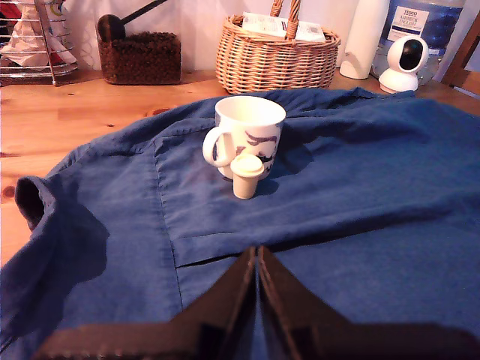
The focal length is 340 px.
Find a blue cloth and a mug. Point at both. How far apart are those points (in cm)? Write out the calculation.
Blue cloth: at (365, 206), depth ≈ 38.5 cm
Mug: at (242, 127), depth ≈ 36.5 cm
Gap across the image ≈ 16.5 cm
Depth gap = 38.5 − 36.5 = 2.0 cm
Straight-line distance = √(gap across the image² + depth gap²) = √(16.5² + 2.0²) = 16.6 cm
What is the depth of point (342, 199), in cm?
39.4
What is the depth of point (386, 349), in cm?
5.4
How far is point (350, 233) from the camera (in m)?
0.341
